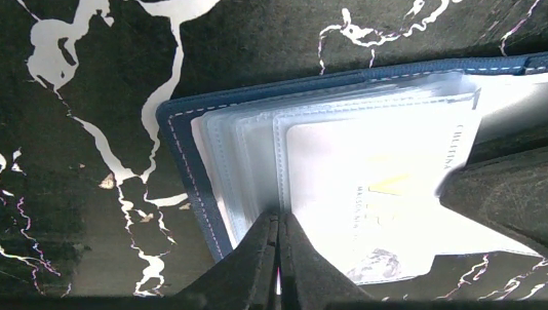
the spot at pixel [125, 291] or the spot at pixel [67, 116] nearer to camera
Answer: The spot at pixel [67, 116].
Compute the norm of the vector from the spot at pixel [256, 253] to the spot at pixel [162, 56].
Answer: 5.3 centimeters.
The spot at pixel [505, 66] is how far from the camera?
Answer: 12.0 centimeters.
